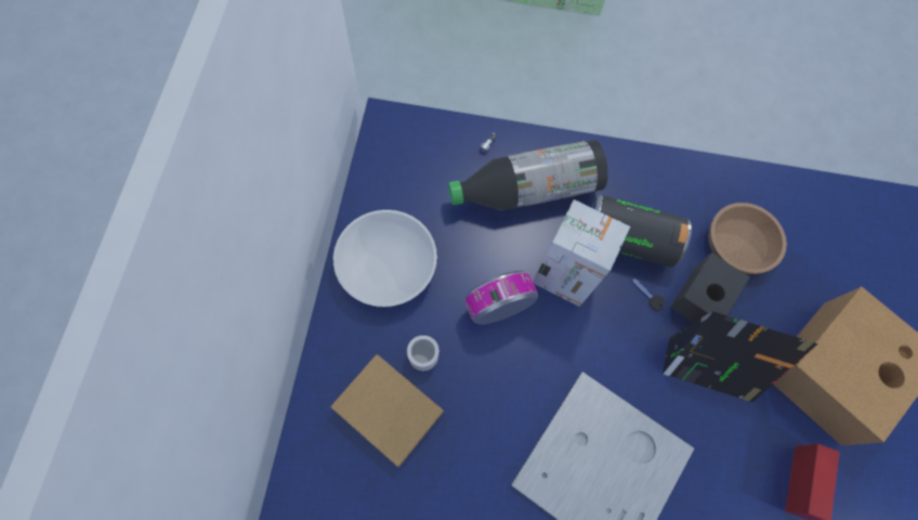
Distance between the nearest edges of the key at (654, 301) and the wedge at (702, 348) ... 1.4 inches
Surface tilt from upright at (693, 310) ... 1 degree
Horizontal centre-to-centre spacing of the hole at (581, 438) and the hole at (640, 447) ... 2.8 inches
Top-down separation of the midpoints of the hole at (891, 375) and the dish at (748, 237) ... 8.6 inches
